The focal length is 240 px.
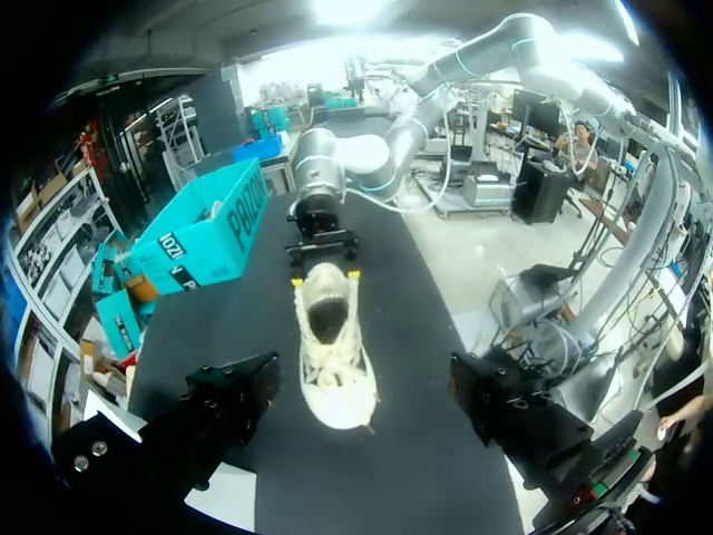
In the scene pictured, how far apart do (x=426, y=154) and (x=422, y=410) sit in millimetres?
3197

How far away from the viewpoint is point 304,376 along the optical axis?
270 millimetres

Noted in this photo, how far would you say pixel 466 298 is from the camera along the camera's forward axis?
126.8cm

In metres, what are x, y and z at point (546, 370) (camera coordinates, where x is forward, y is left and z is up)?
(0.733, -0.798, -0.417)

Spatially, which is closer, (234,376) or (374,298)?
(234,376)

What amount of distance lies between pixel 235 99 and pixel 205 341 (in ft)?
5.588

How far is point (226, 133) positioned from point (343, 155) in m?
1.511

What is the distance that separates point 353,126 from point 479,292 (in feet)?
5.085

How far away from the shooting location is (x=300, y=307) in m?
0.288

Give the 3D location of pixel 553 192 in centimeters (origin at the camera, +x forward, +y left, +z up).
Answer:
(149.9, -169.4, 73.8)

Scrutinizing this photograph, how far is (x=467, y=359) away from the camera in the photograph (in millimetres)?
90

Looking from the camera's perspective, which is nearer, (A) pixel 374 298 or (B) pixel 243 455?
(B) pixel 243 455

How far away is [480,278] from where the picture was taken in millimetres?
1363

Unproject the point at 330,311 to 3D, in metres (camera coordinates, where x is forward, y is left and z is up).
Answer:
(0.311, 0.044, -0.049)

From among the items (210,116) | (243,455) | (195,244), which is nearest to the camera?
(243,455)

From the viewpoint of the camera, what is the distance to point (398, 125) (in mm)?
519

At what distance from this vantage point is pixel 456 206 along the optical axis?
5.945ft

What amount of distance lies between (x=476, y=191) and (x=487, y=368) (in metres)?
1.964

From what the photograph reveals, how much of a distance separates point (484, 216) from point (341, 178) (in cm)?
181.0

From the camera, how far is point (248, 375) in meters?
0.072

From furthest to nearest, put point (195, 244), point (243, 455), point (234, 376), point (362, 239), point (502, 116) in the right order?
1. point (502, 116)
2. point (362, 239)
3. point (195, 244)
4. point (243, 455)
5. point (234, 376)

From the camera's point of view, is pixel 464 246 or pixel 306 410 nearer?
pixel 306 410

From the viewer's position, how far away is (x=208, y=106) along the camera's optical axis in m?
1.095
